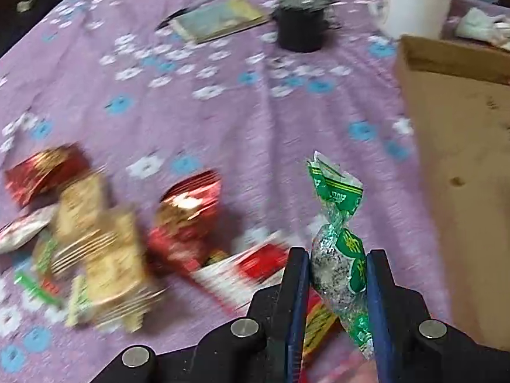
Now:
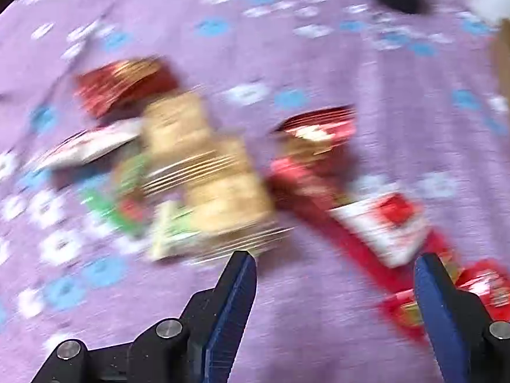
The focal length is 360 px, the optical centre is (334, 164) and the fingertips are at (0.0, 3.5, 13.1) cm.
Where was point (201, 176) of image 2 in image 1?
[92, 253]
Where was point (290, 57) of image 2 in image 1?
[185, 122]
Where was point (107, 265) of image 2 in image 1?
[40, 333]
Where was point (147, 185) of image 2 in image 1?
[53, 265]
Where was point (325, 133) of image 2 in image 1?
[194, 198]
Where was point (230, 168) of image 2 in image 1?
[115, 243]
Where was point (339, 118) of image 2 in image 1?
[208, 182]
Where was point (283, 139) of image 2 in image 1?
[161, 209]
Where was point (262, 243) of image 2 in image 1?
[141, 307]
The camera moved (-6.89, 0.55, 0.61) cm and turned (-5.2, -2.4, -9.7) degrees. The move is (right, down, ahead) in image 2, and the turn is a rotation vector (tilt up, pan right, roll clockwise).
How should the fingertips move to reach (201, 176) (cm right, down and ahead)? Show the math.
Same point in image 1: (92, 253)
Lens distortion: too large to triangulate
Depth by eye ≈ 17.0 cm
Right of the camera ≈ -6.6 cm
Down from the camera ≈ 0.6 cm
From the fingertips = (right, down, depth) − fingertips = (-6.6, 0.6, 17.0) − (0.0, 3.5, 13.1) = (-6.6, -2.9, 3.9) cm
Would the fingertips close on that exact spot? no
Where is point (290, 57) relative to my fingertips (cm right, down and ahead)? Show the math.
Same point in image 1: (185, 122)
Lens distortion: too large to triangulate
Depth by eye ≈ 27.8 cm
Right of the camera ≈ -3.5 cm
Down from the camera ≈ -8.6 cm
From the fingertips = (right, down, depth) − fingertips = (-3.5, -8.6, 27.8) − (0.0, 3.5, 13.1) = (-3.5, -12.1, 14.7) cm
Would the fingertips close on that exact spot? no
